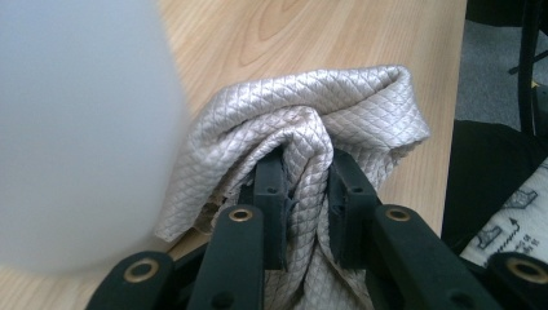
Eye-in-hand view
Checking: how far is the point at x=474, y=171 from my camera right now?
21.8cm.
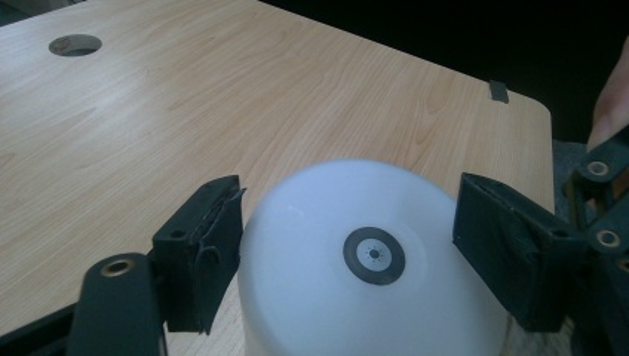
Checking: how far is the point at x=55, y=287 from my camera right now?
18.8cm.
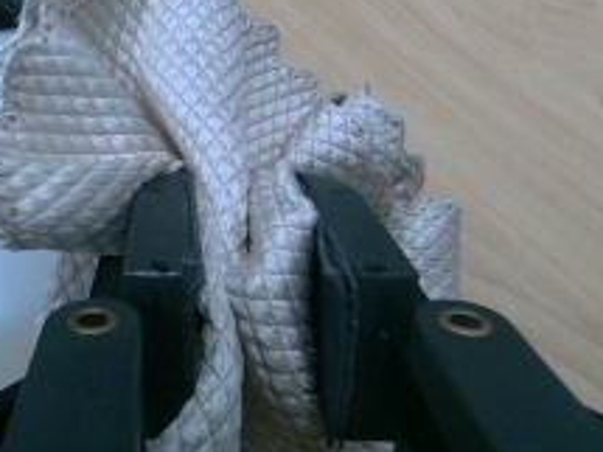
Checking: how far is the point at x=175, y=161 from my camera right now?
10.0cm.
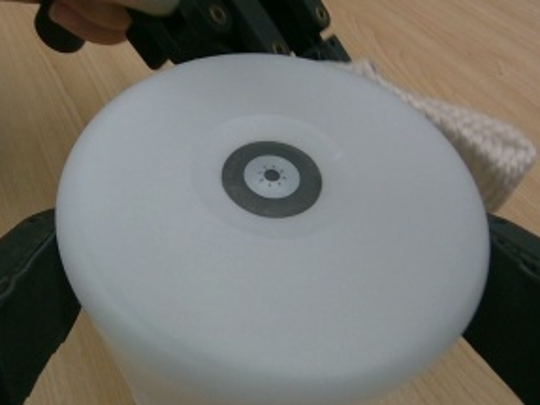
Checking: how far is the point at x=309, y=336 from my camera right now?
5.5cm.
